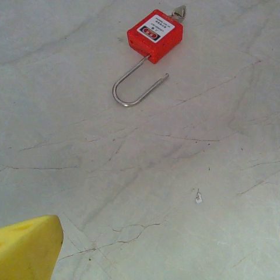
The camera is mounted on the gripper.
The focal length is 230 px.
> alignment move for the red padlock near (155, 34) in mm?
14 to the left, 68 up
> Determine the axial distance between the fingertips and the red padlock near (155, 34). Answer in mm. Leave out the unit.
184
